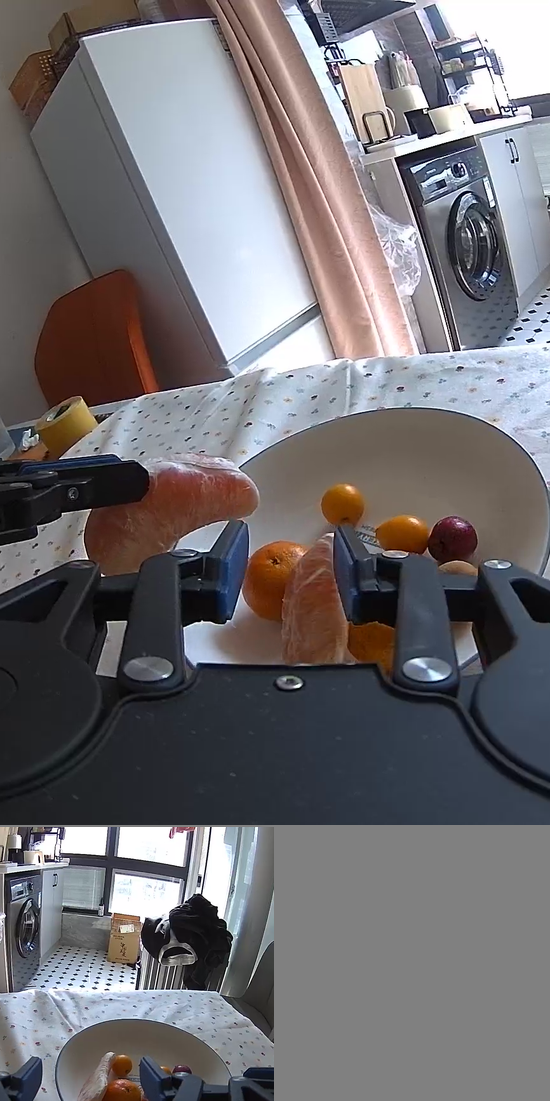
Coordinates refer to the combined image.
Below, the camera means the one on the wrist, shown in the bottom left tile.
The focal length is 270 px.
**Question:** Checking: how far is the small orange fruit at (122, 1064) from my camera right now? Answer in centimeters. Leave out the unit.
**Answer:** 29.9

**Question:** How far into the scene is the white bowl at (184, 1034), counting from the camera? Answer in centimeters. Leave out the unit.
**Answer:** 35.5

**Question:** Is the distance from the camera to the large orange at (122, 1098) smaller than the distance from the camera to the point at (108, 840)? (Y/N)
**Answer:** Y

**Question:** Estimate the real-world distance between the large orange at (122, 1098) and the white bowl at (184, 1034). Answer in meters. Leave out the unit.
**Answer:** 0.148

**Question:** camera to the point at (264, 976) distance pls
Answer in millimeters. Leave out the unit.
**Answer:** 1194

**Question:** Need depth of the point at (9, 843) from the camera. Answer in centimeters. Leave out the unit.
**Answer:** 173.8

